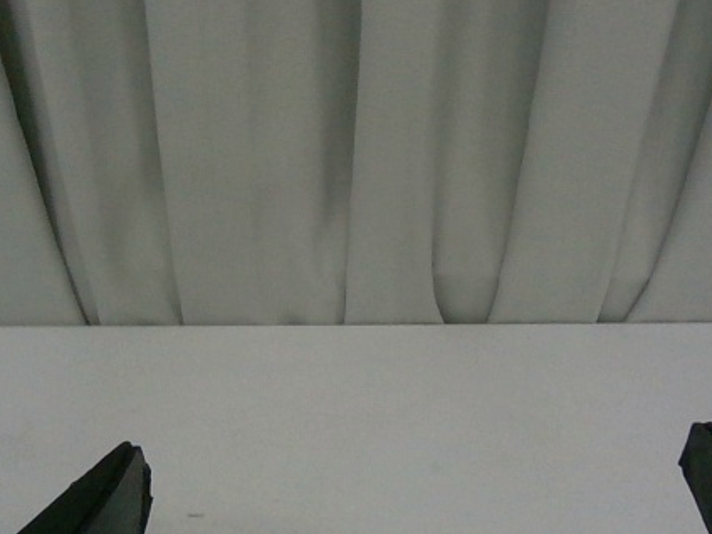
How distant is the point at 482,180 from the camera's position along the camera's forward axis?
0.519m

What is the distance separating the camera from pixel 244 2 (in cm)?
42.6

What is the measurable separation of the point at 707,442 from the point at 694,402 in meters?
0.475

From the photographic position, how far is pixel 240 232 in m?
0.528

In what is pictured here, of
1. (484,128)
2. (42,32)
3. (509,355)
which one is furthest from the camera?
(509,355)

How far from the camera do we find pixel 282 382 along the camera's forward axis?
52.9 cm

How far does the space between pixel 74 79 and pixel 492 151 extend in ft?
0.989

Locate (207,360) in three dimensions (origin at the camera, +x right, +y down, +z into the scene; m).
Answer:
(-0.124, 0.078, 0.552)

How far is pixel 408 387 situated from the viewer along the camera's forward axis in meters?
0.526

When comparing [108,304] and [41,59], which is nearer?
[41,59]

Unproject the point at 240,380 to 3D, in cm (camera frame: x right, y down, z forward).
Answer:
(-9.2, 9.1, 53.0)

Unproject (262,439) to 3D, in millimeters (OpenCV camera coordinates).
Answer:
(-67, 123, 470)

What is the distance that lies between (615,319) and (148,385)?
0.408m

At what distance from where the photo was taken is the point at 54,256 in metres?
0.546

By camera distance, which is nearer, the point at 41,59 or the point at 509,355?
the point at 41,59

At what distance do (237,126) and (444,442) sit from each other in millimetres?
266

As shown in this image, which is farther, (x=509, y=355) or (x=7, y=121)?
(x=509, y=355)

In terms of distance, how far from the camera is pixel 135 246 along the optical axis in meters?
0.546

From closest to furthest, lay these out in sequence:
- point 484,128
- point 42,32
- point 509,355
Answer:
point 42,32 < point 484,128 < point 509,355

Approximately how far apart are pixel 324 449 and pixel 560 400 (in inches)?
7.38

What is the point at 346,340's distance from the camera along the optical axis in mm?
581

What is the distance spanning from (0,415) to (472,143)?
16.01 inches

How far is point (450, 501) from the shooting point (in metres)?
0.423
